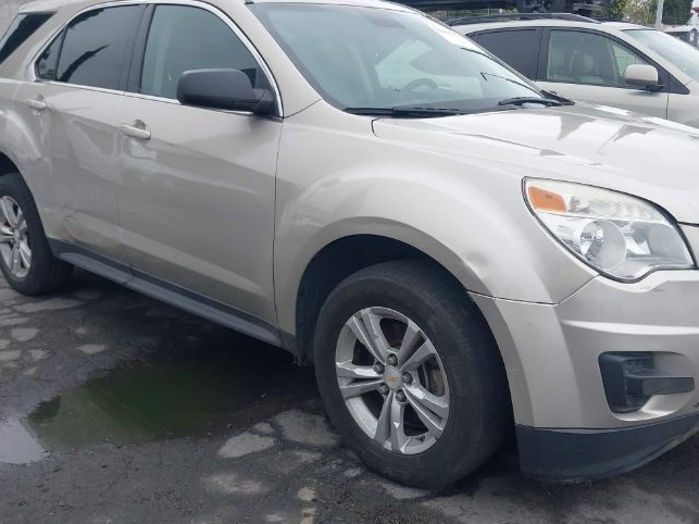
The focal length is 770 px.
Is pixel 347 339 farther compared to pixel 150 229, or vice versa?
pixel 150 229

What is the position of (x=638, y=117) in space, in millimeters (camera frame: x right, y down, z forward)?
(1329, -662, 3468)

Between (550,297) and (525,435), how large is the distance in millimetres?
467

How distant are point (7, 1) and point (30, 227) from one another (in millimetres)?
14969

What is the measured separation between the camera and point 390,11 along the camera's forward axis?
397 cm

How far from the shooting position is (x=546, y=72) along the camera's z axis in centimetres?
684

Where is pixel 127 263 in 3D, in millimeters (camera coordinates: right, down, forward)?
(-1128, 7, 4003)

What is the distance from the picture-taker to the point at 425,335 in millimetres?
2573

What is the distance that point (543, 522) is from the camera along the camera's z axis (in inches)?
102

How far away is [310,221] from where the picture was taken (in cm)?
290

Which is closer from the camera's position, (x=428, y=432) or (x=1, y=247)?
(x=428, y=432)

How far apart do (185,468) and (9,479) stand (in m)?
0.64

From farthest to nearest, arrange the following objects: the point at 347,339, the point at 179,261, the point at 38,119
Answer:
the point at 38,119
the point at 179,261
the point at 347,339

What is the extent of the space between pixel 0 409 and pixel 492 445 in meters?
2.25

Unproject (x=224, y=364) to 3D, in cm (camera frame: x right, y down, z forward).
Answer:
(-63, 52, 396)

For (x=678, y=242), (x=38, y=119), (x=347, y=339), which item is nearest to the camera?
(x=678, y=242)

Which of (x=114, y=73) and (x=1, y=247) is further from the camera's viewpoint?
(x=1, y=247)

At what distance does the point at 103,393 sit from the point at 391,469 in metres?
1.58

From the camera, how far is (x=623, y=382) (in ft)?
7.50

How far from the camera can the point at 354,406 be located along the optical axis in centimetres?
292

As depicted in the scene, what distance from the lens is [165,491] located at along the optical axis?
284cm

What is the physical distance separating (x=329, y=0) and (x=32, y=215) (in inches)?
88.7

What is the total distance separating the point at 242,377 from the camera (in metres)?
3.81
